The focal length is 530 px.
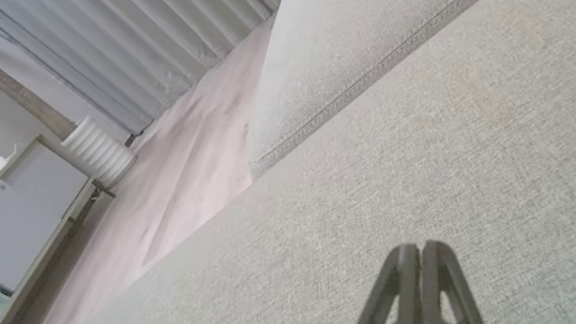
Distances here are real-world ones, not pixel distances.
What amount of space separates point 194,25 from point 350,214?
378.0 centimetres

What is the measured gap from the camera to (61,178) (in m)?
3.041

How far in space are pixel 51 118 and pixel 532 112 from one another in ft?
11.909

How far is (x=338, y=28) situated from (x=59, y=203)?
2.575 meters

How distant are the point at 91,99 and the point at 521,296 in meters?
4.310

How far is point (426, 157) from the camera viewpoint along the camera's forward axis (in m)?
0.253

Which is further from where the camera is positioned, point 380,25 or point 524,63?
point 380,25

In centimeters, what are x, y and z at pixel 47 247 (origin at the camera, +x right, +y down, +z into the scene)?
(-107.5, 40.1, 269.3)

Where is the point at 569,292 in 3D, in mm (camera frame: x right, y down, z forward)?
(85, 39, 145)

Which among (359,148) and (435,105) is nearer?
(435,105)

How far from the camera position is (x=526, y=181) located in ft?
0.619

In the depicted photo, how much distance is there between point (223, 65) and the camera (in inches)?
144.87

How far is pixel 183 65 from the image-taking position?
13.214 ft

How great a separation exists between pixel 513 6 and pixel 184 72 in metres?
3.863

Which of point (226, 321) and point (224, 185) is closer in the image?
point (226, 321)

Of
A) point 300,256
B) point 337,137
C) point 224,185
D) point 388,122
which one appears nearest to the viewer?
point 300,256

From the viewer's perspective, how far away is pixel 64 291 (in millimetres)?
2550

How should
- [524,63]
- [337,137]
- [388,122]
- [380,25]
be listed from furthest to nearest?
[380,25] → [337,137] → [388,122] → [524,63]

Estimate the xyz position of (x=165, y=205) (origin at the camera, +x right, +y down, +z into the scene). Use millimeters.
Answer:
(-476, 181, 2286)

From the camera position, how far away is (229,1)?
149.06 inches

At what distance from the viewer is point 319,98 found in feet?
2.001

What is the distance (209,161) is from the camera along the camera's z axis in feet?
7.492

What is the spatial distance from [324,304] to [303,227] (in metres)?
0.072
